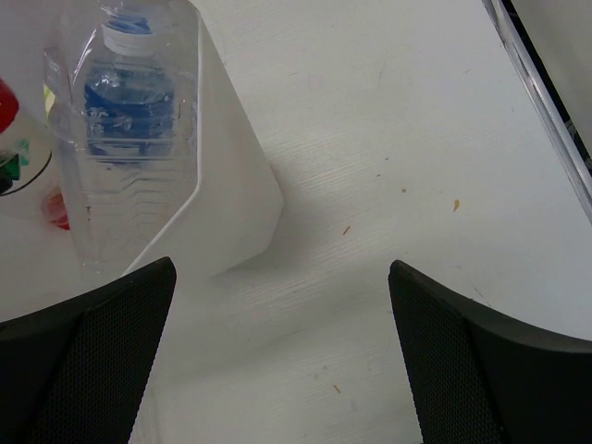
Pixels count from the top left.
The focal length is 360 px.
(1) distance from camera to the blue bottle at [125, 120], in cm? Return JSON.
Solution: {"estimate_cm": 26.5}
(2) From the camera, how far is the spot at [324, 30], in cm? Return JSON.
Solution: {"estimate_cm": 46.4}
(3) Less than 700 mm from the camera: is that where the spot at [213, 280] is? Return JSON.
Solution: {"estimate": true}
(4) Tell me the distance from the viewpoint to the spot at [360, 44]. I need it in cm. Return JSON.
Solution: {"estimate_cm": 45.3}
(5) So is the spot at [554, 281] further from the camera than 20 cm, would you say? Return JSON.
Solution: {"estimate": true}
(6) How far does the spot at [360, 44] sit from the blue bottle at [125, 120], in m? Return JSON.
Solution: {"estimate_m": 0.318}
